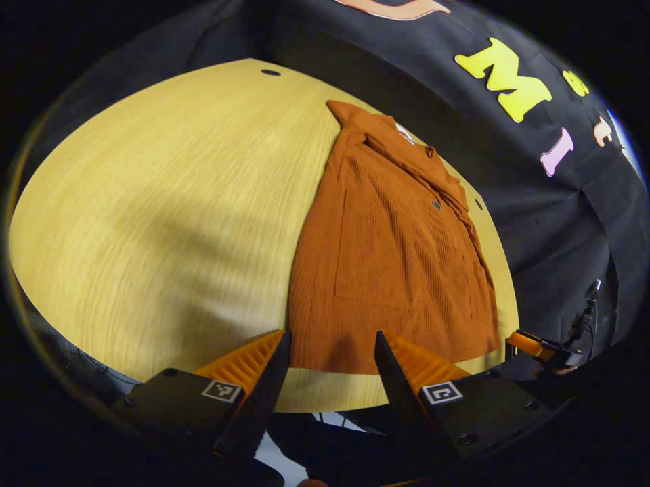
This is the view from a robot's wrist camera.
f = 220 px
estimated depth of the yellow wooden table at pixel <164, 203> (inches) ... 4.9
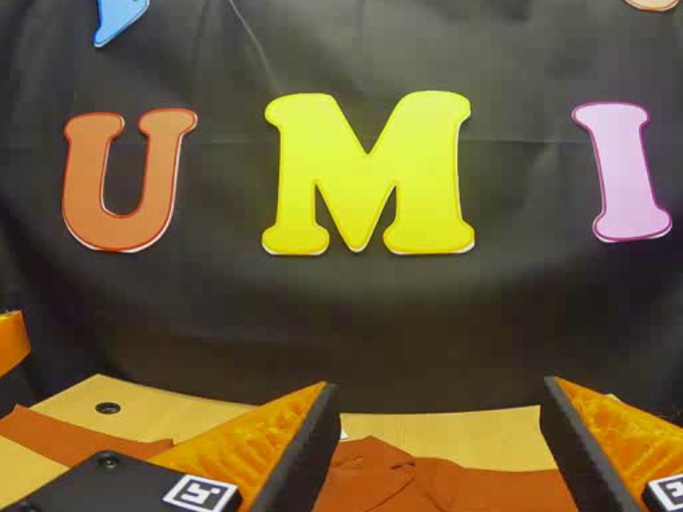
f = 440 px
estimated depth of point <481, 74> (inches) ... 27.3
